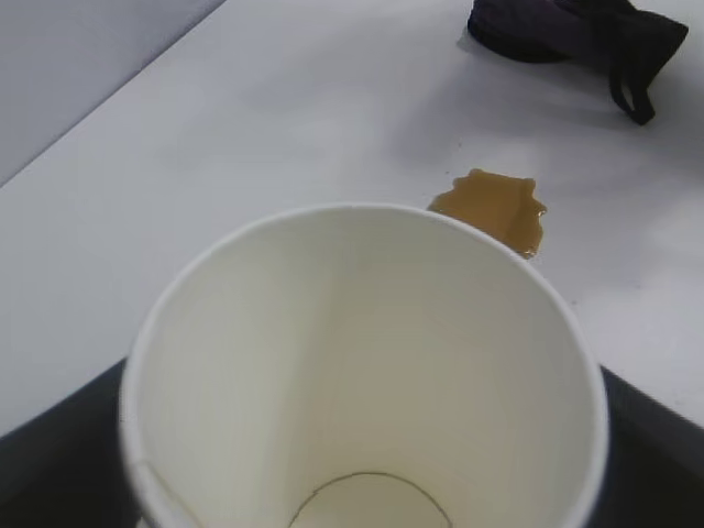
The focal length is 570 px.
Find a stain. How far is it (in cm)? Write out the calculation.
Location: (497, 204)
Opposite edges: (454, 181), (540, 224)
Apparent size = √((540 − 454)² + (224 − 181)²) = 96 px
Actual size ≈ 4.8 cm
Depth = focal length × actual size / apparent size = 570 × 4.8 / 96 = 28.5 cm
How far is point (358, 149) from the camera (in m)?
0.31
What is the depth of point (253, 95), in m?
0.34
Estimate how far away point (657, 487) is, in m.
0.07
